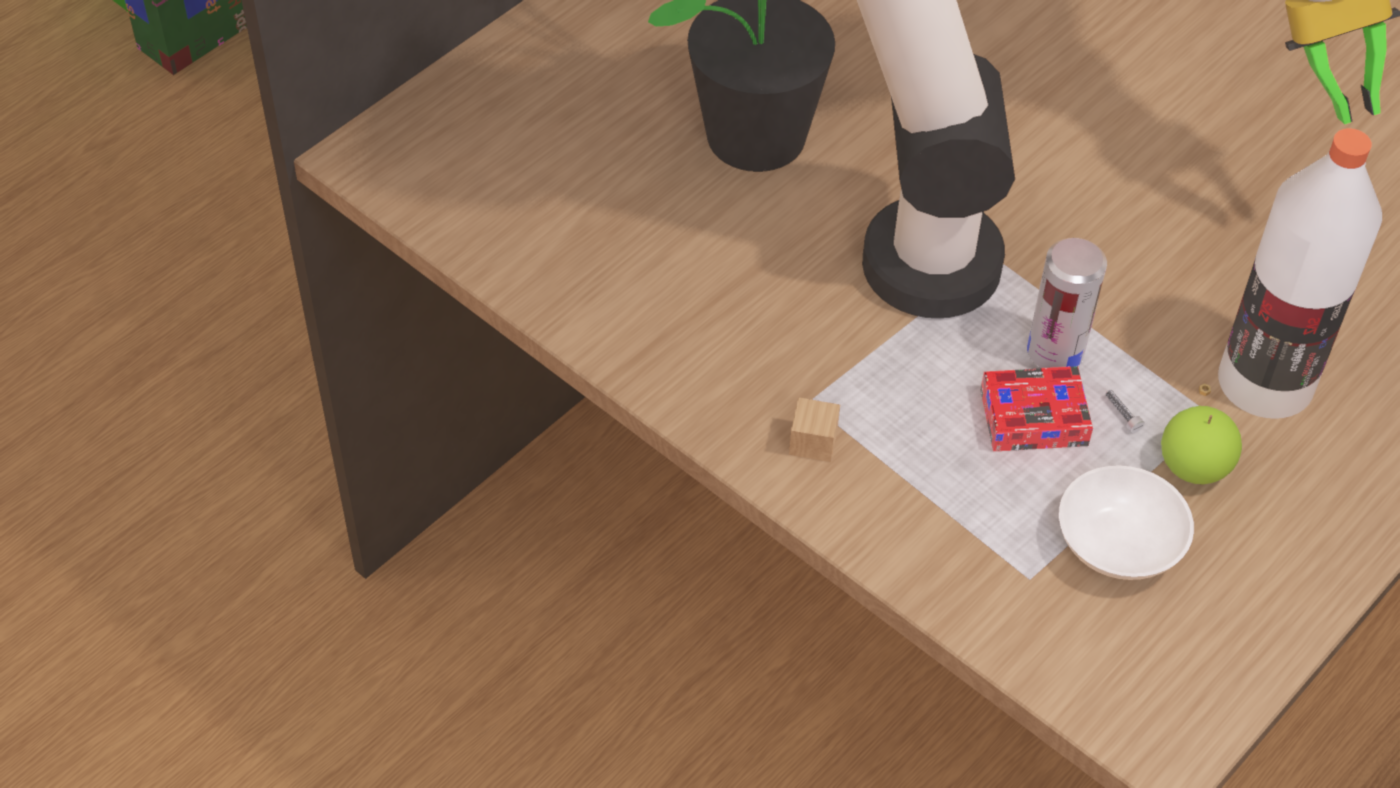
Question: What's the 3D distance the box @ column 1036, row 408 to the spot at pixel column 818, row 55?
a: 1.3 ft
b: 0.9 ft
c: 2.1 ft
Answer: a: 1.3 ft

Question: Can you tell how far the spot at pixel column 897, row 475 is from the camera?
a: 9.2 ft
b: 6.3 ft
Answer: b: 6.3 ft

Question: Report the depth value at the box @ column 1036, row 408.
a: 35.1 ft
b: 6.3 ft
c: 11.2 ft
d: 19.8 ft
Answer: b: 6.3 ft

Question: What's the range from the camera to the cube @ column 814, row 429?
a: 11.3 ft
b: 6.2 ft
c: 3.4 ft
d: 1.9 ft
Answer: b: 6.2 ft

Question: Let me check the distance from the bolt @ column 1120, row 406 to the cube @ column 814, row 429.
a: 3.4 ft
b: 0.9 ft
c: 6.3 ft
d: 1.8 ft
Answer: b: 0.9 ft

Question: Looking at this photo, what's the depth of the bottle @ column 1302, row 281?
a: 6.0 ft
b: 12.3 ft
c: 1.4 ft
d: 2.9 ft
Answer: a: 6.0 ft

